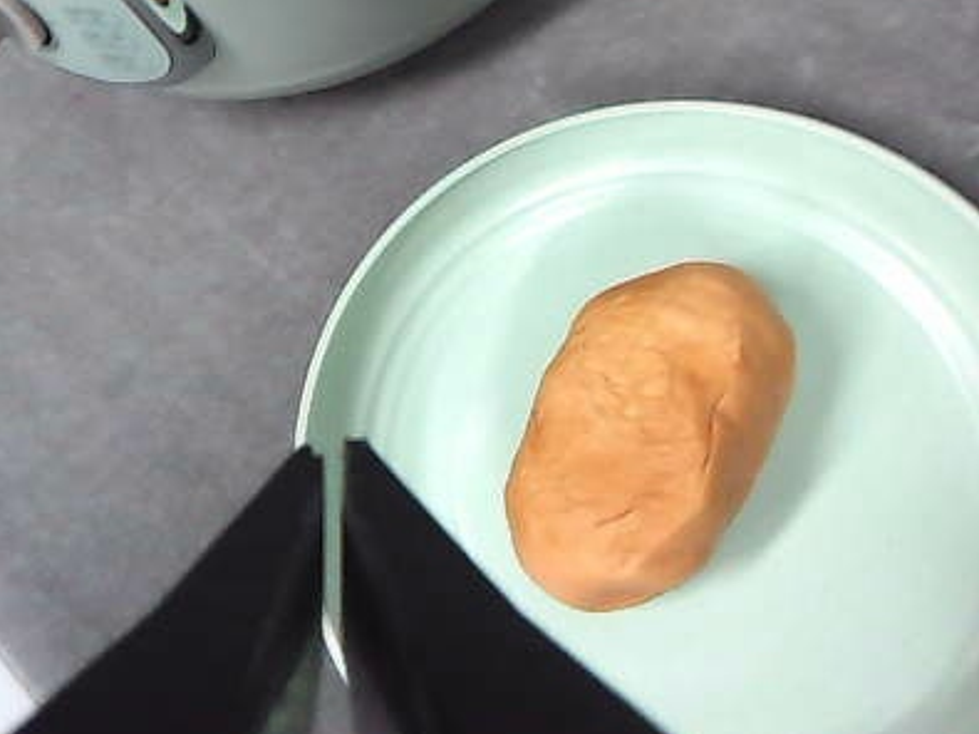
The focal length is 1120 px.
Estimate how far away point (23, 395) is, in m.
0.38
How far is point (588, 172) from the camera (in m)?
0.33
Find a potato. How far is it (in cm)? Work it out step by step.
Position in the image: (667, 383)
Endpoints: (563, 601), (729, 268)
Apparent size = sqrt((729 - 563)^2 + (601 - 268)^2) = 372 px
Real size: about 9.1 cm
Depth = focal length * real size / apparent size = 1120 * 9.1 / 372 = 27.4 cm
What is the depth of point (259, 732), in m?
0.07
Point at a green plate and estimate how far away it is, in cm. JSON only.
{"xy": [888, 631], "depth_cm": 27.7}
